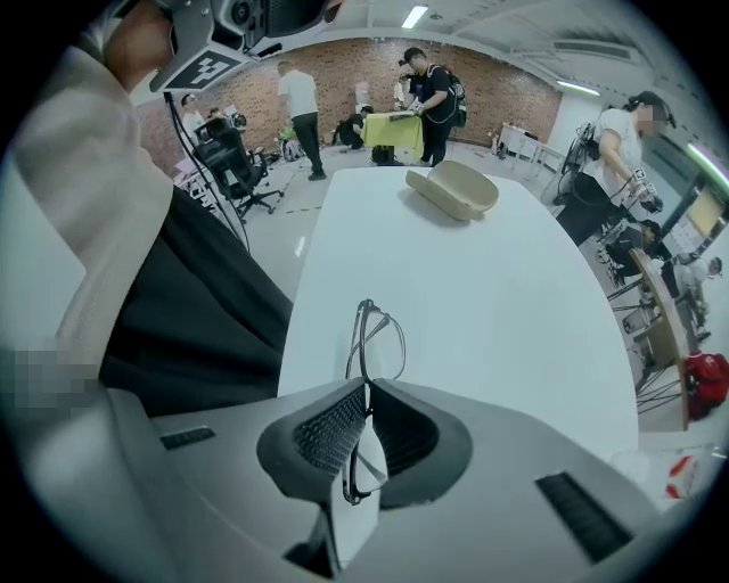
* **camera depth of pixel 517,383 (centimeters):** 15
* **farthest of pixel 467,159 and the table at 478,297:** pixel 467,159
